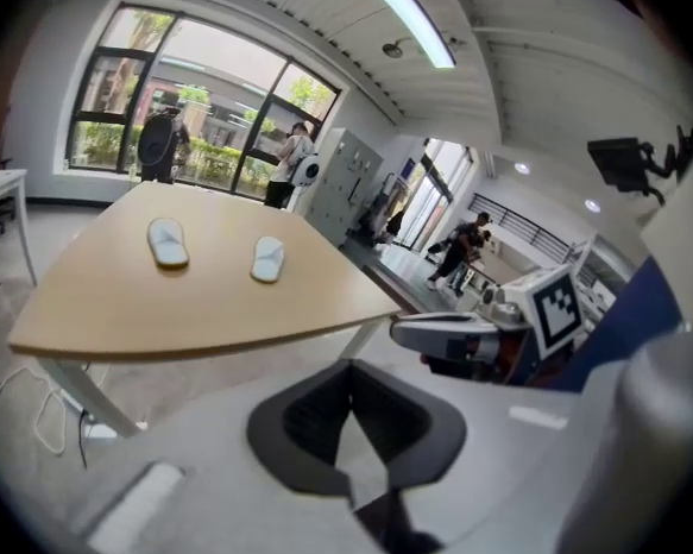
From the viewpoint of this photo, pixel (315, 357) is 107.1 cm away.
Measured from the camera, pixel (356, 144) is 203.9 cm away.
Pixel (310, 272) sits deeper in the scene than pixel (459, 376), by 42.3 cm.
The real-world distance between pixel (345, 307) and pixel (315, 357) is approximately 74.8 cm.
The real-world distance between pixel (356, 144) and pixel (417, 144) is approximately 193.2 cm.
Of pixel (397, 241) and pixel (417, 144), the one sitting further away is pixel (397, 241).
The photo places pixel (345, 307) at a depth of 48.8 cm.
